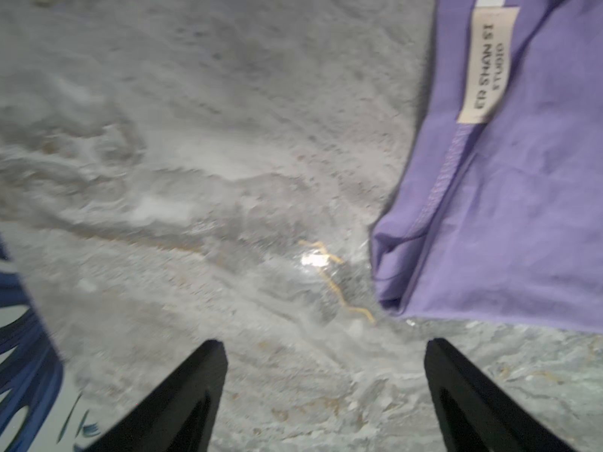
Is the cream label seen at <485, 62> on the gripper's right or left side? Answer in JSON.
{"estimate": "right"}
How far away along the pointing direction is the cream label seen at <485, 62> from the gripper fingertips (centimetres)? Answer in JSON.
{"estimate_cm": 6}
